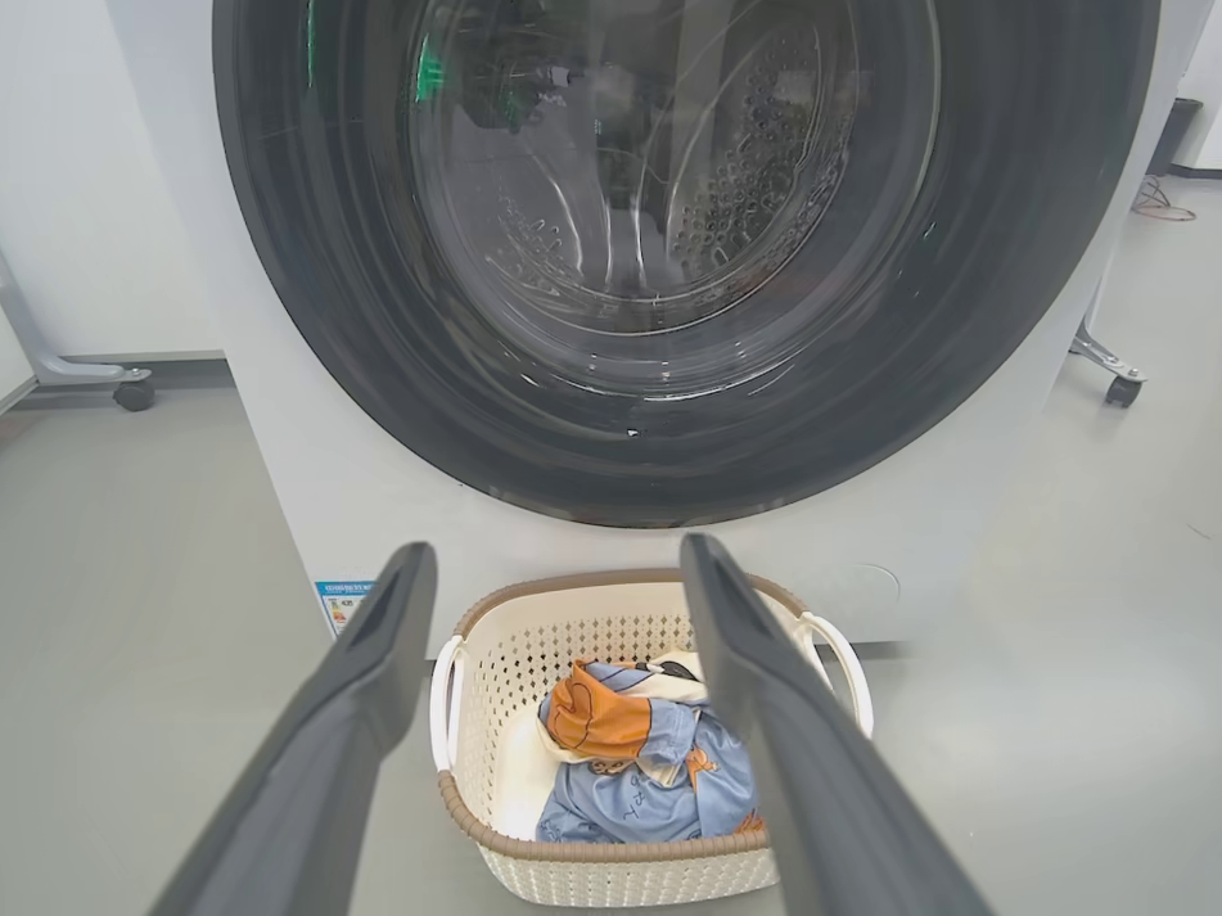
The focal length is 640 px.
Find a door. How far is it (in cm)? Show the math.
Position in the image: (339, 314)
Edge pixels: (261, 259), (1076, 259)
Apparent size = 1076 - 261 = 815 px
Actual size ≈ 47.1 cm
Depth = focal length · actual size / apparent size = 640 · 47.1 / 815 = 37.0 cm
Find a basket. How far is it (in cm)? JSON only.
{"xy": [622, 879], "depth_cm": 39.3}
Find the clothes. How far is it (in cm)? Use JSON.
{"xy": [643, 768], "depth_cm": 47.4}
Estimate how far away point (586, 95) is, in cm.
37.9
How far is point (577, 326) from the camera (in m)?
0.45
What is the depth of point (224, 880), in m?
0.06
